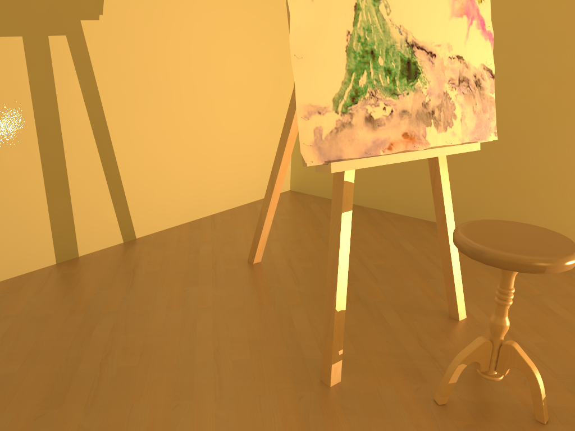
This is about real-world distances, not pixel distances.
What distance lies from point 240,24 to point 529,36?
1.72 m

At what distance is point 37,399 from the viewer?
1.53 metres

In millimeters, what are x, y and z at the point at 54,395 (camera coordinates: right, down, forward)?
(-728, 563, 1553)

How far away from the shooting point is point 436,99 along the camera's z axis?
1782 millimetres

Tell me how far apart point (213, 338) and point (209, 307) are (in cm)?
25

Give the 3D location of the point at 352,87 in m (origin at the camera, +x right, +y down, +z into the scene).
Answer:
(0.20, -0.39, 1.52)

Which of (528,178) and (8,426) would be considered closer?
(8,426)

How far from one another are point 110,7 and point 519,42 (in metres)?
2.22

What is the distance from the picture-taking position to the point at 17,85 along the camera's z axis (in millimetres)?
2175

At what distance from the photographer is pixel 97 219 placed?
2.65 m

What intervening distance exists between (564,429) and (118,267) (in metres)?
1.98

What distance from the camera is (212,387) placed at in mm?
1619

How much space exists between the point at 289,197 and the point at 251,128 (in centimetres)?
64

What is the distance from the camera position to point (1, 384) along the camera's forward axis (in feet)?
5.23

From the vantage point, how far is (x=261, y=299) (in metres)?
2.21

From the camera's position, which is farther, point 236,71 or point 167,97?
point 236,71

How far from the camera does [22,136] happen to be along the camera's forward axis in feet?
7.34

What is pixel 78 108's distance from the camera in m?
2.43

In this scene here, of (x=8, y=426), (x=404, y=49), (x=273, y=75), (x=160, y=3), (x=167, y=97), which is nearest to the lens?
(x=8, y=426)

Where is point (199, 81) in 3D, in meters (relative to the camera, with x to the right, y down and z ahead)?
(-0.53, -0.81, 3.02)

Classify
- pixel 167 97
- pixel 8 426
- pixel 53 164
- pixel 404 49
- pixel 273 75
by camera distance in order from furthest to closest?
pixel 273 75 > pixel 167 97 > pixel 53 164 > pixel 404 49 > pixel 8 426

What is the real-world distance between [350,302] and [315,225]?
3.48 feet

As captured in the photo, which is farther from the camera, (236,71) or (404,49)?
(236,71)
